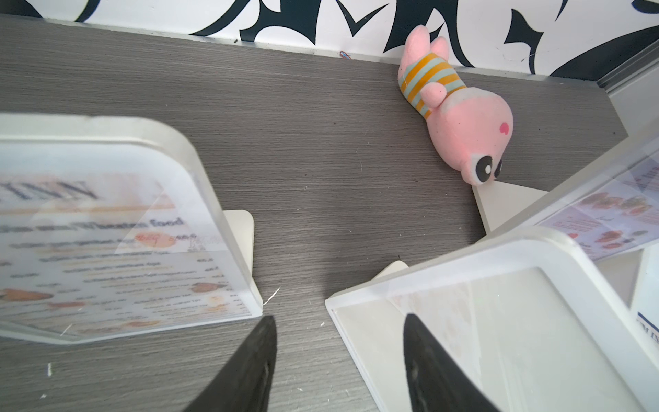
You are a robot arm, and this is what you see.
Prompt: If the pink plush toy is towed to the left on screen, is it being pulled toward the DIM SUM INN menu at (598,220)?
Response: No

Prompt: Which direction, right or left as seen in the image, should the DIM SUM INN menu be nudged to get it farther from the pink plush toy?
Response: Right

